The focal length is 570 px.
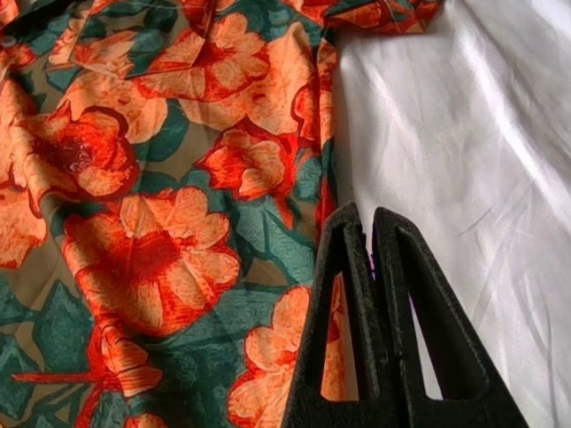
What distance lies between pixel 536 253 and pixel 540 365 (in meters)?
0.066

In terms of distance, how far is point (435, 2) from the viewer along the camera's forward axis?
438mm

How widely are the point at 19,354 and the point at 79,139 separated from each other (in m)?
0.155

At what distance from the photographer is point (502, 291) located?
0.299m

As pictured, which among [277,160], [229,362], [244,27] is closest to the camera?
[229,362]

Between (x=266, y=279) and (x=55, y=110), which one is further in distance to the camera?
(x=55, y=110)

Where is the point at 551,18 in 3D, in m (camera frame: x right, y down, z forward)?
(0.200, -0.148, 0.425)

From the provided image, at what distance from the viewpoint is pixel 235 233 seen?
0.340 m

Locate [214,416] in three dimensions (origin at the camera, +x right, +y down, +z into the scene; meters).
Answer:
(-0.034, 0.098, 0.274)

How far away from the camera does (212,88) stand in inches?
16.36

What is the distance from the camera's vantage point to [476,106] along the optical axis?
38.0 cm

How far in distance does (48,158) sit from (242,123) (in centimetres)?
12.6

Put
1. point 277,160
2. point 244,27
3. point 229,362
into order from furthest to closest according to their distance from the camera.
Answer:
point 244,27
point 277,160
point 229,362

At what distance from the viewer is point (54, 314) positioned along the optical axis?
0.321 m

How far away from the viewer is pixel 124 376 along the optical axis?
0.895ft

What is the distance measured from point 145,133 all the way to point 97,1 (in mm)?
151

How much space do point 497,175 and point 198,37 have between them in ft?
0.819

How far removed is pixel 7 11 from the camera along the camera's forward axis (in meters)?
0.487

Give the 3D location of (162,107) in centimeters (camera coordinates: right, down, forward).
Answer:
(-8.4, -7.3, 40.5)

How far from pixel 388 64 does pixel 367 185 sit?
108mm

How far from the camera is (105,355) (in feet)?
0.994

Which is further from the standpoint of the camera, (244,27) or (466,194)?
(244,27)

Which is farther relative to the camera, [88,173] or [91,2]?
[91,2]
